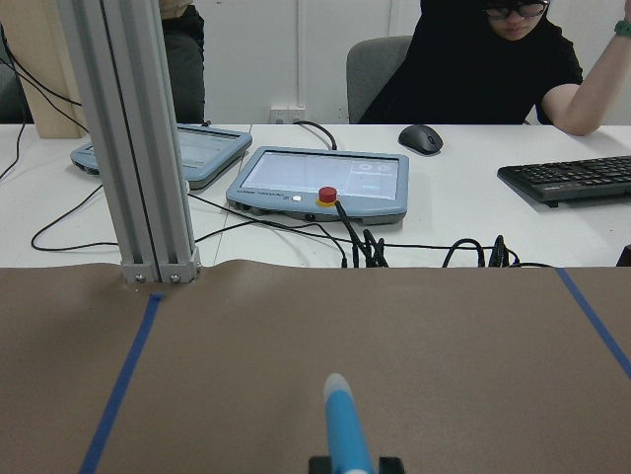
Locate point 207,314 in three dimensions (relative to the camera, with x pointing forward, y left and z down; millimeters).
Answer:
(409, 97, 71)

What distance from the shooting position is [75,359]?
0.366 m

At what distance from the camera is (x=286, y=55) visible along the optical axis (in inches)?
86.17

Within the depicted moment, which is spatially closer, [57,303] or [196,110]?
[57,303]

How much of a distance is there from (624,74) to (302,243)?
80.8 cm

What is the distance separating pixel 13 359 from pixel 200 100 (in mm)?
1022

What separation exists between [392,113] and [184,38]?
65.8 centimetres

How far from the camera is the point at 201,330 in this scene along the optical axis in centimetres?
39.4

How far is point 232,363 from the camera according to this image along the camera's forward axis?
0.365 metres

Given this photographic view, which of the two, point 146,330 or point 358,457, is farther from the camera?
point 146,330

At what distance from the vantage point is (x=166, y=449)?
304 millimetres

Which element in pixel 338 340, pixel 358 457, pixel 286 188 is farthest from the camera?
pixel 286 188

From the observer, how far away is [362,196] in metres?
0.747

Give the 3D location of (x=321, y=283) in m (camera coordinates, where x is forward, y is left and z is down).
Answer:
(0.449, -0.006, 0.048)

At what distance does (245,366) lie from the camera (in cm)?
36.2

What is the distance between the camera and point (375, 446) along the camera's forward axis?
30.8 cm

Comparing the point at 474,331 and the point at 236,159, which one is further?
the point at 236,159

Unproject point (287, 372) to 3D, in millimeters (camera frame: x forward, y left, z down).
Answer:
(358, 22, 108)

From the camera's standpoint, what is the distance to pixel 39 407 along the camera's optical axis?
0.330 metres

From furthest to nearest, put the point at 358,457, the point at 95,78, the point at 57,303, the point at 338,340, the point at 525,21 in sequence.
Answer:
the point at 525,21 > the point at 57,303 > the point at 338,340 > the point at 95,78 > the point at 358,457

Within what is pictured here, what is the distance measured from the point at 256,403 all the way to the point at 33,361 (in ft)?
0.613

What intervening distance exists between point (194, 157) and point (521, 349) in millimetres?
676

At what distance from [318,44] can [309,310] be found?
2007 millimetres
